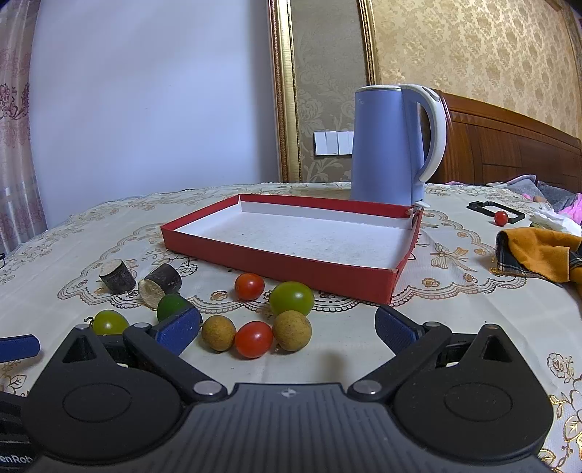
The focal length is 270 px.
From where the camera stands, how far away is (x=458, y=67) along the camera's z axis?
0.918m

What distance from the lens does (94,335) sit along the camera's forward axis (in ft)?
0.237

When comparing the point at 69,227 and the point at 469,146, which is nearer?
the point at 69,227

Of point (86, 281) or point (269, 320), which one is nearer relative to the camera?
point (269, 320)

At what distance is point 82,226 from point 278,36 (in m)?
0.891

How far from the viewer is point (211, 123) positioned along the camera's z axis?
3.192 feet

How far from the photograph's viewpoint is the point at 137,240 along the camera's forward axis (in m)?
0.415

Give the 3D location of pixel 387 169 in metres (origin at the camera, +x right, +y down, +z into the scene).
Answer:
(0.173, -0.127, 0.437)

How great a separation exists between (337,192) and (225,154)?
587mm

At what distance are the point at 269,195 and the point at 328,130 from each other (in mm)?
611

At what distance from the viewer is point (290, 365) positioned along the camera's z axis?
0.565ft

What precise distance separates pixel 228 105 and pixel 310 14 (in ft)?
1.647

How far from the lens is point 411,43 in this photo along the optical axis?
0.872 metres

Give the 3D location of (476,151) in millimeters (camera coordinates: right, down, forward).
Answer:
(861, -416, 972)

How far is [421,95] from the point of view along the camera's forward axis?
0.357m

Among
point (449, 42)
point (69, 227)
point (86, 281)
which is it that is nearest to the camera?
point (86, 281)

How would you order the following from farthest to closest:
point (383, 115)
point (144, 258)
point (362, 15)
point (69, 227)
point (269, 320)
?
point (362, 15) > point (69, 227) > point (383, 115) > point (144, 258) > point (269, 320)

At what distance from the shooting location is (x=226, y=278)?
289 millimetres

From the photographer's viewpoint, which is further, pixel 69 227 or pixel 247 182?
pixel 247 182

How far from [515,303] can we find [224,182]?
3.407ft

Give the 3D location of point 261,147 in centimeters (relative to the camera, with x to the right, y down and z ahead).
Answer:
(-10.2, -37.7, 103.1)

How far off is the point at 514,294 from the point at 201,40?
1221mm

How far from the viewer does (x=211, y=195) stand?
0.682 metres
